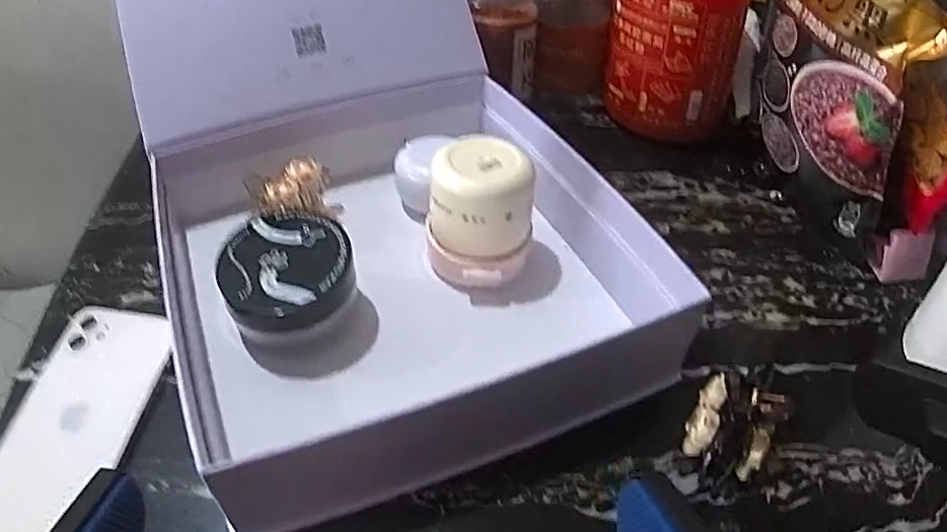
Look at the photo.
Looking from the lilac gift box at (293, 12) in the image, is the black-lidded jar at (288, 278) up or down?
down

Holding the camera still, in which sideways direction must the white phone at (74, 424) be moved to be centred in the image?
right

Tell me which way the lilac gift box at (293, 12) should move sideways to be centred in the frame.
right

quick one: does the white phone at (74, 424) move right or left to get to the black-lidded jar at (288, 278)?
right

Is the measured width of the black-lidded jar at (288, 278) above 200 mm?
no

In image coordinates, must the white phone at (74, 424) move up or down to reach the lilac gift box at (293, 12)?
up

